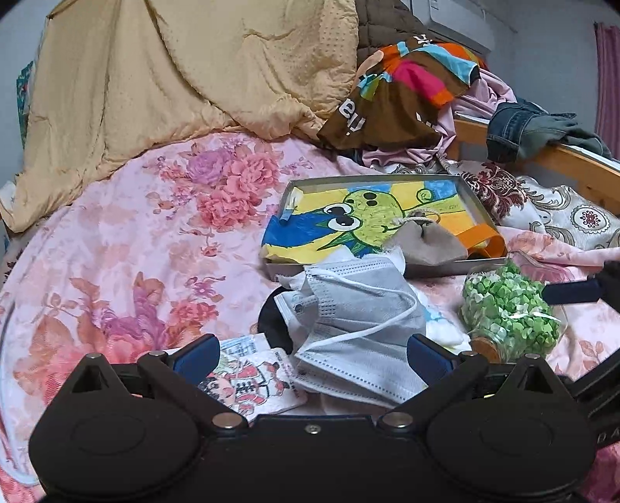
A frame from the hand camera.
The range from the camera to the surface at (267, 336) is 292 mm.
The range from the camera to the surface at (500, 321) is 246 mm.
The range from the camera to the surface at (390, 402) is 154 mm.
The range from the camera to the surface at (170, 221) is 500 mm.
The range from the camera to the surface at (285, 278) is 330 mm.
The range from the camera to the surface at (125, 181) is 572 mm.
